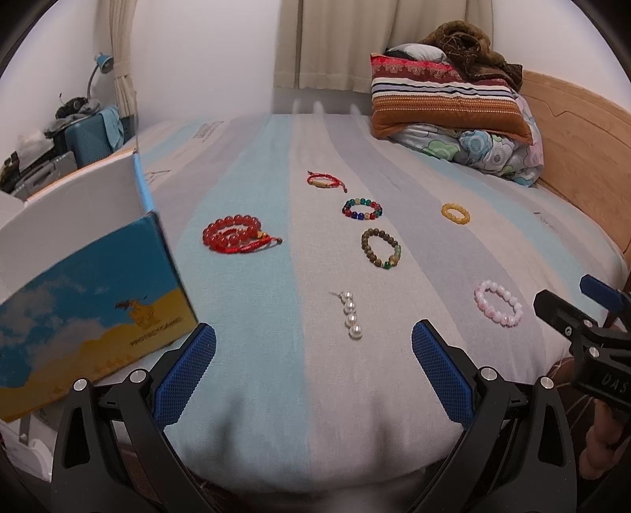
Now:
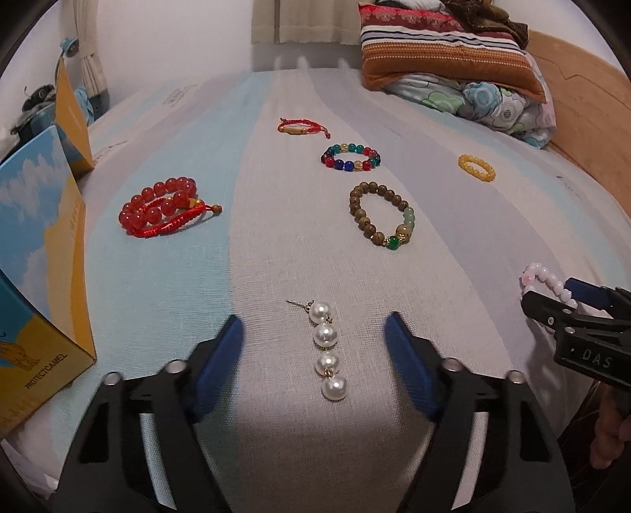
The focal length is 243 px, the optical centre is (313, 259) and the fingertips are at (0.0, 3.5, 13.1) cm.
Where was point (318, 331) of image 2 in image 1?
[346, 305]
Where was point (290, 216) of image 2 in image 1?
[326, 247]
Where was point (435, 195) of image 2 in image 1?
[417, 236]
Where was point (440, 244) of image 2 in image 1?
[416, 267]
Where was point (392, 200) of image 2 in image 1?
[388, 240]
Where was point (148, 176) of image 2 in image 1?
[218, 207]
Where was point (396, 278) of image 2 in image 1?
[388, 284]
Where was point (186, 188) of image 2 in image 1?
[254, 223]
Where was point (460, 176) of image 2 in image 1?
[441, 220]
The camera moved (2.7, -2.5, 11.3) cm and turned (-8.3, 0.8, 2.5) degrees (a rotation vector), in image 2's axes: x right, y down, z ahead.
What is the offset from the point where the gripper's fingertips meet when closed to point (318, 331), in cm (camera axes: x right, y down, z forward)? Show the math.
Same point in image 1: (346, 305)
Lens distortion: small
With the camera's turn undone = (346, 305) rotated by (8.3, -0.8, -2.5) degrees = (343, 268)
Parallax in y = 268 - 331 = -63 px
Pixels from centre = 268 - 259 = 9 px
Depth = (focal length * move down - pixels from centre * move ahead) / parallax = (243 * (-2.5) - 9 * 11.3) / (-63) = (-607.5 - 101.7) / (-63) = -709.2 / (-63) = 11.3 cm
Right of the camera ≈ 0.3 cm
Down from the camera ≈ 3.5 cm
Offset = (right, down, depth) - fingertips = (0.3, 3.5, 11.3) - (0.0, 3.5, 13.1) = (0.3, 0.0, -1.8) cm
If I closed now, would that point be between the fingertips? yes
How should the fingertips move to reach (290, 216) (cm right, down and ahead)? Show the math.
Same point in image 1: (326, 247)
Lens distortion: small
With the camera's turn undone = (326, 247) rotated by (8.3, -0.8, -2.5) degrees = (321, 211)
Parallax in x = 321 - 290 = 31 px
Pixels from centre = 321 - 313 = 8 px
Depth = (focal length * move right - pixels from centre * move ahead) / parallax = (243 * 2.7 - 8 * 11.3) / 31 = (656.1 - 90.4) / 31 = 565.7 / 31 = 18.2 cm
Right of the camera = (x - centre x) * depth / focal length = (290 - 313) * 18.2 / 243 = -1.7 cm
Down from the camera = (y - centre y) * depth / focal length = (216 - 259) * 18.2 / 243 = -3.2 cm
Offset = (right, down, depth) - fingertips = (-1.7, -3.2, 18.2) - (0.0, 3.5, 13.1) = (-1.7, -6.7, 5.1) cm
If I closed now, would that point be between the fingertips? no
